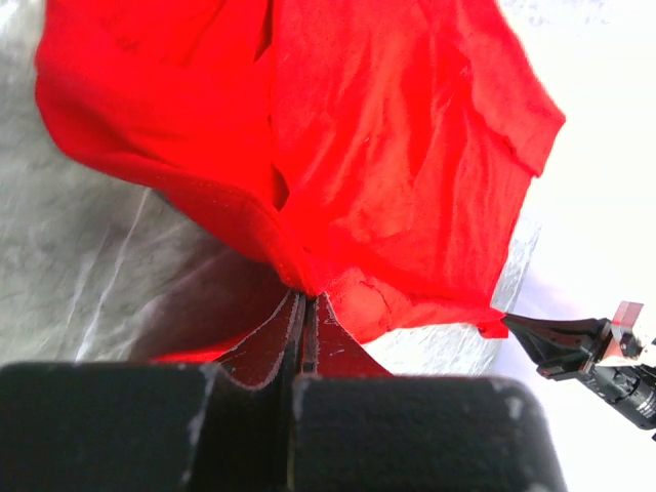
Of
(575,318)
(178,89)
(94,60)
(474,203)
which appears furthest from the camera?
(575,318)

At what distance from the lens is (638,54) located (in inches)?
26.16

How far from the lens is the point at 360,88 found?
26.3 centimetres

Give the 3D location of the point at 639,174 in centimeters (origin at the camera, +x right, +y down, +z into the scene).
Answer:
(51.2, -12.1, 64.9)

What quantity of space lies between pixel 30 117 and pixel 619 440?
2.935 ft

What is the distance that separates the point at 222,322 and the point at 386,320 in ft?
0.599

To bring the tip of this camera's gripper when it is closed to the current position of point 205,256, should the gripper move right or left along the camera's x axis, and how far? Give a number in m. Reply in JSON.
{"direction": "left", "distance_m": 0.061}

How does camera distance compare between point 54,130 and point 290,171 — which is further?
point 290,171

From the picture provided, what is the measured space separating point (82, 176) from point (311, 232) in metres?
0.140

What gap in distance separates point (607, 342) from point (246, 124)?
1.634 feet

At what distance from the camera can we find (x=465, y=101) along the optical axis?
13.77 inches

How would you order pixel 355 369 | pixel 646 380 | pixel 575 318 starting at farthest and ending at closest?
1. pixel 575 318
2. pixel 646 380
3. pixel 355 369

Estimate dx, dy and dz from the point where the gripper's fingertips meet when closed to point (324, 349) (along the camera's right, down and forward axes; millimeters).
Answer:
(5, 4, -61)

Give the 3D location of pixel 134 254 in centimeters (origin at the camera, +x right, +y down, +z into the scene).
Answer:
(-9.3, 0.3, 19.3)

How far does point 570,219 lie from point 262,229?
2.402 ft

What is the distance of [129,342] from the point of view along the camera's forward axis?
0.206 metres

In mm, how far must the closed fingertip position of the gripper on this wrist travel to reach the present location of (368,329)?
228

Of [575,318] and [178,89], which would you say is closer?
[178,89]

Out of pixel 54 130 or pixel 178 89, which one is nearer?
pixel 54 130

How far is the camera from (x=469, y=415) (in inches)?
1.23

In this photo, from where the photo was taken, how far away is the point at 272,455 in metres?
0.062

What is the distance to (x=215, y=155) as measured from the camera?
19.8 cm

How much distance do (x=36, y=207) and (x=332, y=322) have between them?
0.436 feet

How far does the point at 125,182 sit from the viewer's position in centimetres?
18.0

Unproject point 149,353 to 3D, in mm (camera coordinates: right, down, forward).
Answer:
(-96, 57, 216)

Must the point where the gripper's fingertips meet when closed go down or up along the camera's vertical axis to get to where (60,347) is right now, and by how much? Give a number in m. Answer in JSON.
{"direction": "down", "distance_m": 0.028}

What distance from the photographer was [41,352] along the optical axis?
0.176 meters
